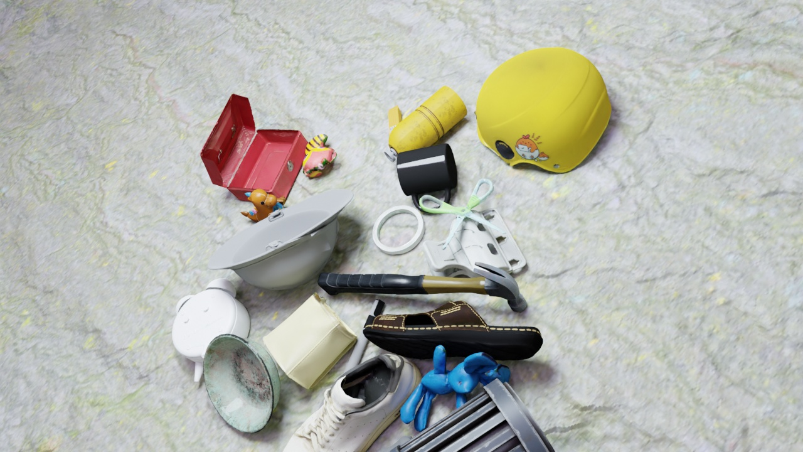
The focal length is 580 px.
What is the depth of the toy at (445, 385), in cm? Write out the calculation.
Edges: (402, 421), (502, 364)
Physical span across the line of sight: about 15.7 cm
Span in the image = sqrt((502 - 402)^2 + (421 - 364)^2) = 115 px
Depth = focal length * physical span / span in the image = 580 * 15.7 / 115 = 79.2 cm
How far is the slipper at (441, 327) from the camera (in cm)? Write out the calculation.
Edges: (362, 332), (541, 335)
Physical span across the line of sight: about 25.5 cm
Span in the image = sqrt((541 - 362)^2 + (335 - 332)^2) = 179 px
Depth = focal length * physical span / span in the image = 580 * 25.5 / 179 = 82.6 cm
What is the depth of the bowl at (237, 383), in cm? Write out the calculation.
Edges: (242, 338), (242, 432)
Physical span across the line of sight: about 14.6 cm
Span in the image = 432 - 338 = 94 px
Depth = focal length * physical span / span in the image = 580 * 14.6 / 94 = 90.1 cm
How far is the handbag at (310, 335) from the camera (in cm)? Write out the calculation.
Edges: (280, 369), (338, 316)
Physical span across the line of sight: about 12.4 cm
Span in the image = sqrt((338 - 280)^2 + (369 - 316)^2) = 79 px
Depth = focal length * physical span / span in the image = 580 * 12.4 / 79 = 91.0 cm
